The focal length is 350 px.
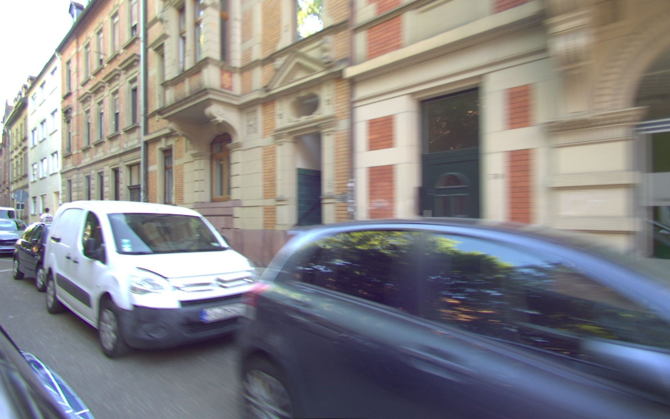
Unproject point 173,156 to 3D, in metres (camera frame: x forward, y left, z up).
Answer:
(12.43, 5.56, 1.78)

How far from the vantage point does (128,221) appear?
4.67m

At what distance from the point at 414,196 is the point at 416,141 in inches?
37.6

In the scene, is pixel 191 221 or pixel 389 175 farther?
pixel 389 175

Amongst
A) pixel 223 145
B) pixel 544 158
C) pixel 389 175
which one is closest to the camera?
pixel 544 158

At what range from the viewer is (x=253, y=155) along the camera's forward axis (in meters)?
9.24

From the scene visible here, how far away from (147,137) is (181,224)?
9.45m

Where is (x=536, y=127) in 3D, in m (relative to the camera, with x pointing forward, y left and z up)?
(4.96, -2.94, 1.12)

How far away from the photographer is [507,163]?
5.19 m

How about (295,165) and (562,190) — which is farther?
(295,165)

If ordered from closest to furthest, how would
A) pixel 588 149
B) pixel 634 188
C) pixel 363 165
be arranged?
pixel 634 188 < pixel 588 149 < pixel 363 165

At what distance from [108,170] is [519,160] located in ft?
59.1

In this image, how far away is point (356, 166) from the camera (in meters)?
7.04

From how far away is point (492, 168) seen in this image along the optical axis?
536 centimetres

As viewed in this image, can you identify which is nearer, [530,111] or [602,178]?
[602,178]

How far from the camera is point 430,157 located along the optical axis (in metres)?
6.25

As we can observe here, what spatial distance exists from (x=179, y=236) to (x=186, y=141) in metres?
6.82

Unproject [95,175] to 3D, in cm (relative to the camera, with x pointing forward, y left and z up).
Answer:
(1834, 1233, 170)

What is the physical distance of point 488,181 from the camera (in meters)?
5.58

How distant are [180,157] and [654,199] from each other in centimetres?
1231

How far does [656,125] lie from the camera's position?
168 inches

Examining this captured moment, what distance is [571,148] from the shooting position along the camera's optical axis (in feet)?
15.0

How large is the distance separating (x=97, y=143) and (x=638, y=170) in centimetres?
2093
